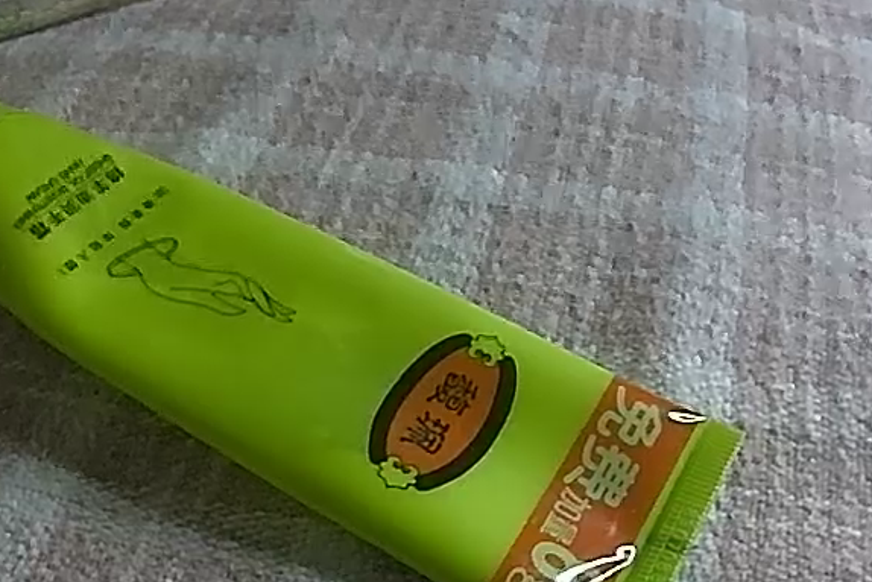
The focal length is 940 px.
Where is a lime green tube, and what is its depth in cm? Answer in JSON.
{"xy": [538, 483], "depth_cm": 12.2}
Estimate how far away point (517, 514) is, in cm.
12.0
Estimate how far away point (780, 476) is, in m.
0.133
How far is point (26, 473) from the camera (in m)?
0.135
